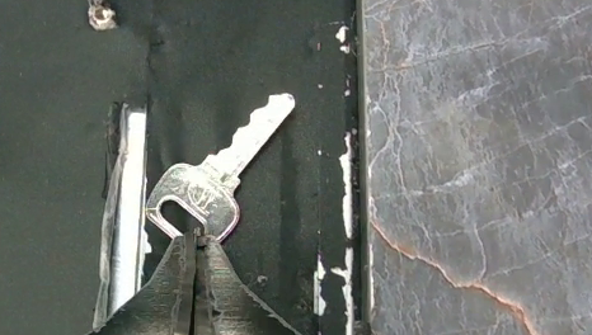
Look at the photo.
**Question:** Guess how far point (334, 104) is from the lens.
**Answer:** around 16.5 centimeters

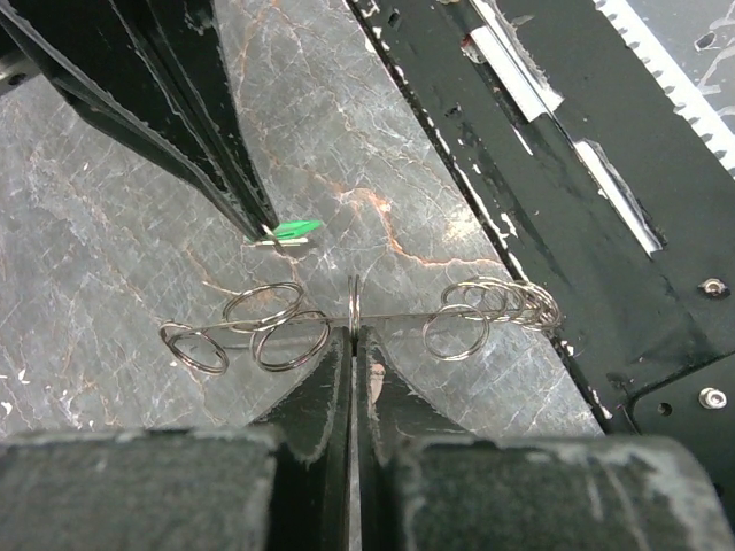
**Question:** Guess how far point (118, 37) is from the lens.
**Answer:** around 11.9 centimeters

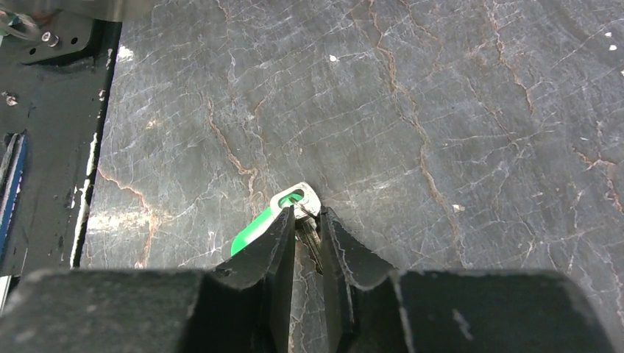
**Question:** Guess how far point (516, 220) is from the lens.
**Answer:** around 13.5 centimeters

